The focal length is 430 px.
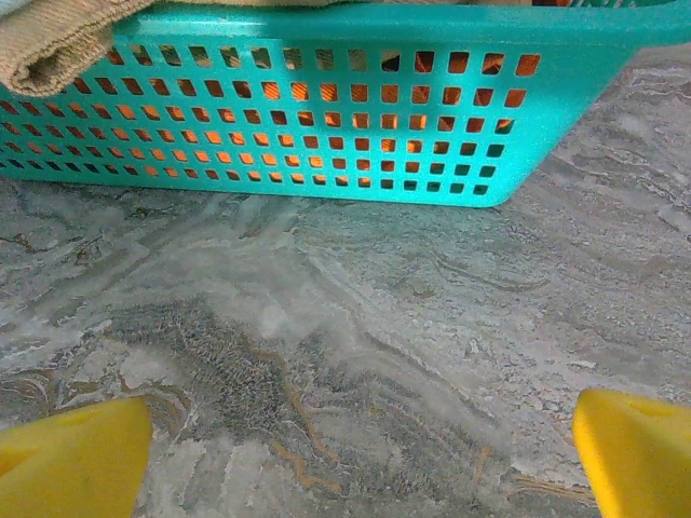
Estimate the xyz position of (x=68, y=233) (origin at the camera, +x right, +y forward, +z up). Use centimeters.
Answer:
(-14.3, 21.3, 1.3)

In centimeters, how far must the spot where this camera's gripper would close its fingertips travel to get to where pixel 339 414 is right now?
6.4

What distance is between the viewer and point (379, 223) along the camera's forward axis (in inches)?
8.22

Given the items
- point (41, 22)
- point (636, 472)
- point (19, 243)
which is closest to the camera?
point (636, 472)

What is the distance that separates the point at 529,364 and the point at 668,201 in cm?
12.5

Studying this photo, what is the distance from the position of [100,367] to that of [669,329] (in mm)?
228

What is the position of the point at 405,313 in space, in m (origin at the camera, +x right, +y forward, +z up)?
(0.023, 0.177, -0.022)

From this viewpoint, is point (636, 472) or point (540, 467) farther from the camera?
point (540, 467)

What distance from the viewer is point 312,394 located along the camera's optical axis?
15.8 cm

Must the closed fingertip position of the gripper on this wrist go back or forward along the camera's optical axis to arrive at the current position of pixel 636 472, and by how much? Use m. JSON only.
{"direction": "back", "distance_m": 0.020}

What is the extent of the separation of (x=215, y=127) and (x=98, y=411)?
0.123 metres

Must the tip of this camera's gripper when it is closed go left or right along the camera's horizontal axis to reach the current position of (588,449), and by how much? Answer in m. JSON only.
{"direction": "right", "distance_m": 0.048}

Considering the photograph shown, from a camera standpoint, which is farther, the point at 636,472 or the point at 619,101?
the point at 619,101

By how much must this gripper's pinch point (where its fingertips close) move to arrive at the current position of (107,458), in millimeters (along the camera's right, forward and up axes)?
(-48, -13, -3)

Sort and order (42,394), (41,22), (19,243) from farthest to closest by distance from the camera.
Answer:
(19,243) > (42,394) > (41,22)

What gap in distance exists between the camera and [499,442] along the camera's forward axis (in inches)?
5.70

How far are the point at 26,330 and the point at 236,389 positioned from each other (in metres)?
0.099

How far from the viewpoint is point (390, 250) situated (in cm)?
19.8

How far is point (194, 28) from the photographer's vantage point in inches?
4.59

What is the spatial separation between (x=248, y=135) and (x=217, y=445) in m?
0.120

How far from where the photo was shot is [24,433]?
7.5 centimetres

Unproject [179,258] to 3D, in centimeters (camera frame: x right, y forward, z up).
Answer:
(-8.1, 20.0, 0.1)

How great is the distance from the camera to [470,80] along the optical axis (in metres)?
0.136

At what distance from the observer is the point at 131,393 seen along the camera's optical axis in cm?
16.1

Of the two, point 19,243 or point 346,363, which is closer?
point 346,363

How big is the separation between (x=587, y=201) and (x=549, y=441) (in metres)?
0.126

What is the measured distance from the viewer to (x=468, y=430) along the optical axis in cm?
14.8
